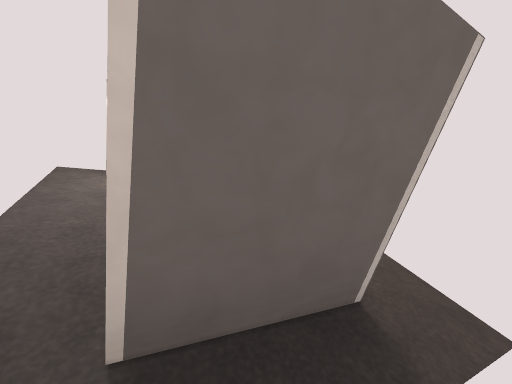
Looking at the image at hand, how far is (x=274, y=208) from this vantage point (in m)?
1.42

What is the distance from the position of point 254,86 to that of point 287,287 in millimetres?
1465

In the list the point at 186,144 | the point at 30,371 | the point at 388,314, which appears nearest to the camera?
the point at 186,144

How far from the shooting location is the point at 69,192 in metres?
3.18

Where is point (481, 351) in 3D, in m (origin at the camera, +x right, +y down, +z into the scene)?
(2.107, 1.490, 2.103)

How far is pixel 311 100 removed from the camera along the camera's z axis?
4.043 ft

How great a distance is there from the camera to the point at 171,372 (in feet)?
4.57

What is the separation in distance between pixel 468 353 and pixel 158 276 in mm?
2784

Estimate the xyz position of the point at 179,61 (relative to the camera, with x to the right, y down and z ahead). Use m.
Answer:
(-0.312, -0.532, 0.918)

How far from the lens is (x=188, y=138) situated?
1047mm

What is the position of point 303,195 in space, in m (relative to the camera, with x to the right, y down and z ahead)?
(0.311, 0.023, 1.475)

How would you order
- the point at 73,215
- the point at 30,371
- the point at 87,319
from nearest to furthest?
1. the point at 30,371
2. the point at 87,319
3. the point at 73,215

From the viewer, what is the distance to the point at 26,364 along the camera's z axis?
127.3cm

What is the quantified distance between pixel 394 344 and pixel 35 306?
283.4 centimetres

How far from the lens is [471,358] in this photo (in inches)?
78.80

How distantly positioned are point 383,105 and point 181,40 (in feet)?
4.12

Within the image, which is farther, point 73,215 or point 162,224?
point 73,215

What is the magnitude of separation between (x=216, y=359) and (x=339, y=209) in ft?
4.42

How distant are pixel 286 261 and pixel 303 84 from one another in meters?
1.18

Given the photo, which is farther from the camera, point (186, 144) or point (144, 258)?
point (144, 258)

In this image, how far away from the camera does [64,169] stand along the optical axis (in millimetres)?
3878

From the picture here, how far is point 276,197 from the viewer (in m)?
1.39

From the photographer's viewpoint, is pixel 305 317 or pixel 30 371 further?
pixel 305 317
